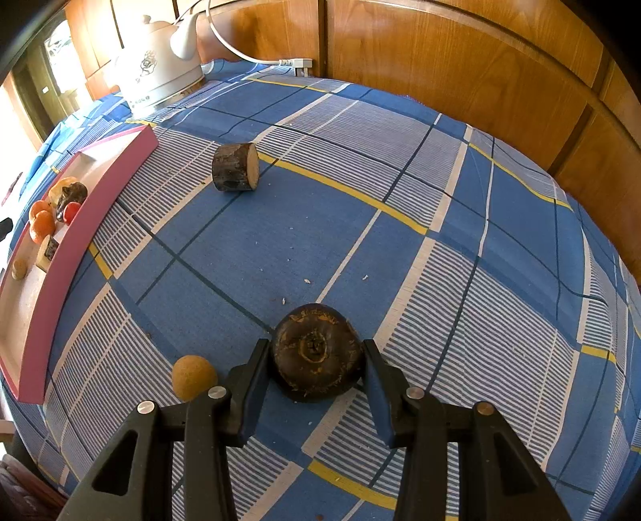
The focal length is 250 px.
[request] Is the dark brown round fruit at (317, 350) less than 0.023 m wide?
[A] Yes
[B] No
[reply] [B] No
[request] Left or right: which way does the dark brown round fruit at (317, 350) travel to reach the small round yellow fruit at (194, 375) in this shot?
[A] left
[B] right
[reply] [A] left
